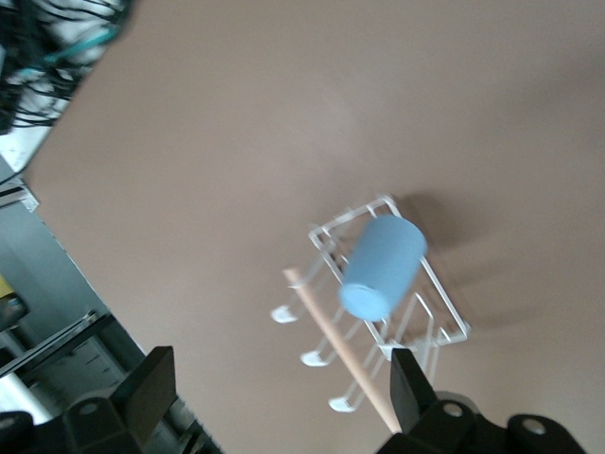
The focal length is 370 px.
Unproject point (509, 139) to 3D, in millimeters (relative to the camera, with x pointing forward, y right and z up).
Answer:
(396, 223, 100)

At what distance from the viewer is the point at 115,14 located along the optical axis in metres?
0.529

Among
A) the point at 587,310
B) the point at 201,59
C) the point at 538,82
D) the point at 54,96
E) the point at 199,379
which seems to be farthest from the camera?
the point at 199,379

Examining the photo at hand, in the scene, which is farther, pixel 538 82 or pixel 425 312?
pixel 425 312

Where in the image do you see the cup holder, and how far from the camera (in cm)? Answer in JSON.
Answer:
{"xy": [444, 317], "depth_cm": 51.7}

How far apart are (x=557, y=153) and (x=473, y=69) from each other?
0.126 metres

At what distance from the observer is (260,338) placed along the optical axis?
70.4 centimetres

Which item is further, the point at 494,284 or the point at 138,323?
the point at 138,323

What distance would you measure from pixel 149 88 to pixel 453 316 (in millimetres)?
564

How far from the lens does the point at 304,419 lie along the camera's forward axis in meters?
0.754

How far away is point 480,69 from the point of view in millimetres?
380

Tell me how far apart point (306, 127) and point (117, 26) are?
12.95 inches

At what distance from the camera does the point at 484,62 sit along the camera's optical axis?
37.6cm

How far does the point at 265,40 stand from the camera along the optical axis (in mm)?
459

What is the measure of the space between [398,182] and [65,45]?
22.35 inches

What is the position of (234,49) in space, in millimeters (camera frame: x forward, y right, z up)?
(481, -93, 239)

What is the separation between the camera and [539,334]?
1.555ft

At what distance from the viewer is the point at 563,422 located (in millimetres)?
514

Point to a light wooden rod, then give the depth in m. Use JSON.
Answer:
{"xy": [339, 341], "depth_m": 0.384}
